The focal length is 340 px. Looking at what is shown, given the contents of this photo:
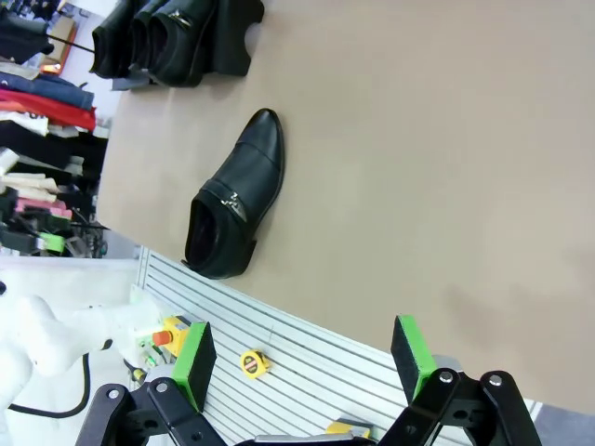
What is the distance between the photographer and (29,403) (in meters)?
1.31

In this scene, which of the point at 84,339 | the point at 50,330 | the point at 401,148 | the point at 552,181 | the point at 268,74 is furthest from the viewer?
the point at 84,339

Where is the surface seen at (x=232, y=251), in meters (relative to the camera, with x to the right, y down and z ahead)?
(-0.093, 0.032, 0.482)

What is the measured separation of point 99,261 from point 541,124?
2.24 m

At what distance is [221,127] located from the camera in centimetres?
59.1

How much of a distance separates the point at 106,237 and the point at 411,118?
113.08 inches

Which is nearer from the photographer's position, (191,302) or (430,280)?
(430,280)

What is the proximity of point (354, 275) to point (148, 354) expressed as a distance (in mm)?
663

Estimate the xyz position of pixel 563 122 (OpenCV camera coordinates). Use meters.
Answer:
(0.316, -0.127, 0.298)

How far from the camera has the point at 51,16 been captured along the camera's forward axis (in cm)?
409.4

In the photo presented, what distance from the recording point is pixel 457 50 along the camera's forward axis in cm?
37.0

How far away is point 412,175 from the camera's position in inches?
15.90

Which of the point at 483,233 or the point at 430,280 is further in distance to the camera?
the point at 430,280

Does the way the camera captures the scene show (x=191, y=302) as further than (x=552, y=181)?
Yes

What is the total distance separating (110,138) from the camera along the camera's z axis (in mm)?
845

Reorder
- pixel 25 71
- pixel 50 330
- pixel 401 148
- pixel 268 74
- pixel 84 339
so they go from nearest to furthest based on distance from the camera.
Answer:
pixel 401 148, pixel 268 74, pixel 50 330, pixel 84 339, pixel 25 71

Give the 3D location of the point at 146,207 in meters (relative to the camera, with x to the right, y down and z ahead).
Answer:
(-0.339, -0.048, 0.708)

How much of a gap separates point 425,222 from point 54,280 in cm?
186.5

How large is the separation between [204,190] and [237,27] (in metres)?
0.30

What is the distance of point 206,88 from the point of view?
62.3 cm

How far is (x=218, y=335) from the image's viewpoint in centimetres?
76.0

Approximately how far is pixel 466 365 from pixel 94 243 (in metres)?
3.06

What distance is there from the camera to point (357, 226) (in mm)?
442
